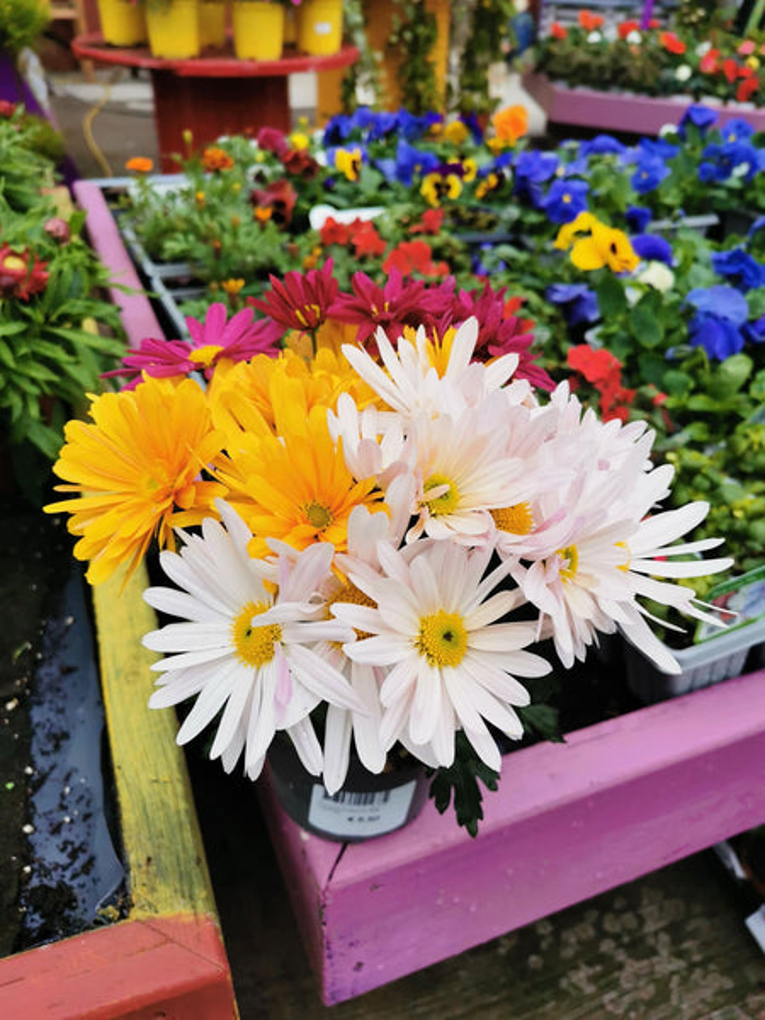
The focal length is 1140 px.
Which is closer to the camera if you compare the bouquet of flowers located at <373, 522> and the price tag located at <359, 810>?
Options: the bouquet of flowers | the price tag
the bouquet of flowers
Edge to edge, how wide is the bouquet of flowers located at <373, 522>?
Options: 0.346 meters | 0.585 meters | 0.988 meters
0.346 meters
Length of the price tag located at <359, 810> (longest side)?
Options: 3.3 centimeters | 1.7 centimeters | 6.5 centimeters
6.5 centimeters
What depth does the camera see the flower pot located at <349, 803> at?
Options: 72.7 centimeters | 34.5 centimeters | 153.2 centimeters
72.7 centimeters
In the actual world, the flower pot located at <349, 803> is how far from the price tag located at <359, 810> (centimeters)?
1.2 centimeters
